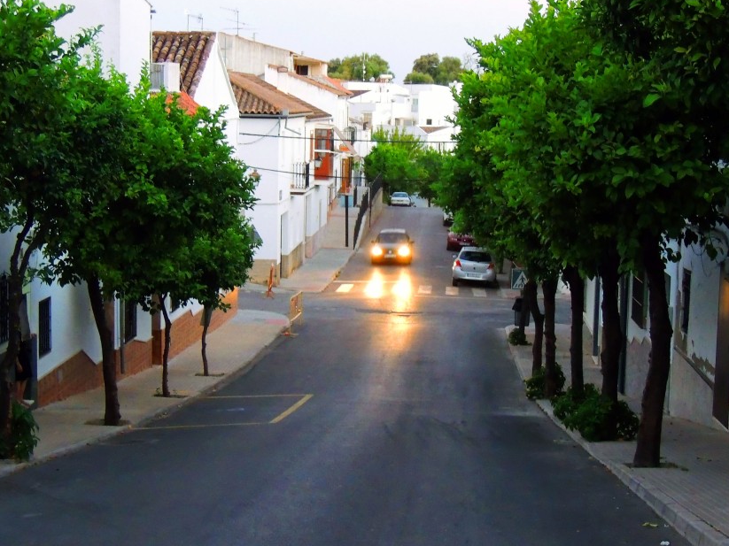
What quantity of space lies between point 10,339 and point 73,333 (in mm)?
8594

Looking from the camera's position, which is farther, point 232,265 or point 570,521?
point 232,265

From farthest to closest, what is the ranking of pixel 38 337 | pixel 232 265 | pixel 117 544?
pixel 232 265 > pixel 38 337 > pixel 117 544

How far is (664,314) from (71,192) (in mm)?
7500

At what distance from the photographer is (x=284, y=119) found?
1795 inches

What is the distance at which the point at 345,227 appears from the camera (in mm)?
62944

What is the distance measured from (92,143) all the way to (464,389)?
1215cm

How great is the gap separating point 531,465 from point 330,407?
730 cm

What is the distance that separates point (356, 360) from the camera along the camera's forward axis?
2831cm

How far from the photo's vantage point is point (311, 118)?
53012 millimetres

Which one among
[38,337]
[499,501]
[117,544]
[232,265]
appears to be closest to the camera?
[117,544]

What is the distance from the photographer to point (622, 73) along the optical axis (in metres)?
11.0

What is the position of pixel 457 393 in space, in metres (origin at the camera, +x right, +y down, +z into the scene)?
(2.06, 2.67, 23.42)

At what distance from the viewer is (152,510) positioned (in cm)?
1069

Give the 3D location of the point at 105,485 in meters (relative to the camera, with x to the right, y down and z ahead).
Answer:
(-2.97, 2.44, 12.22)

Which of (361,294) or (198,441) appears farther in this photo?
(361,294)

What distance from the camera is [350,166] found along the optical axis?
76.6 m

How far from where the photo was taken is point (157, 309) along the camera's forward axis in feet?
73.6

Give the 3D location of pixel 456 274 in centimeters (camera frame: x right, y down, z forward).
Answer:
(403, 8, 4622)

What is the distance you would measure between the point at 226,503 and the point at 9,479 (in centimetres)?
336

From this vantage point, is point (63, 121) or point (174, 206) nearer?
point (63, 121)

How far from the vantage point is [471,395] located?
76.3 feet

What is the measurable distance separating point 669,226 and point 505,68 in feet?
24.3
